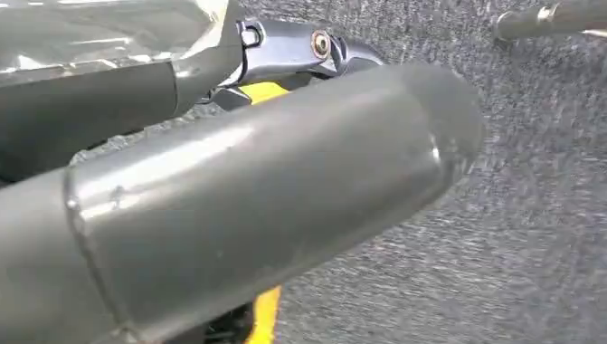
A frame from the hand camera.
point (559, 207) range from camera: 60.7cm
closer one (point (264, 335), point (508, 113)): point (508, 113)
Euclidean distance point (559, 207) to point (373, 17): 41.0cm
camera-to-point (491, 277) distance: 64.9cm
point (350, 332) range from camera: 68.6cm
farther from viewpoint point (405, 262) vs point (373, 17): point (405, 262)
